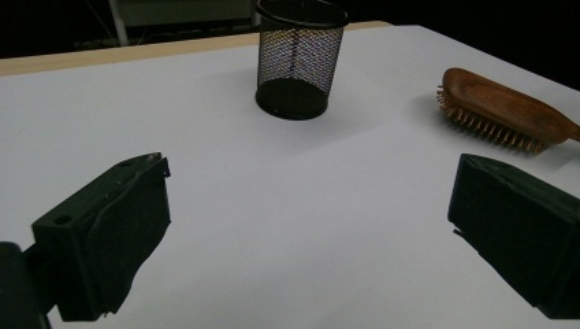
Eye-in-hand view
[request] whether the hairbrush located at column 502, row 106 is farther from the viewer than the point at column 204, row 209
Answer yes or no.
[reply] yes
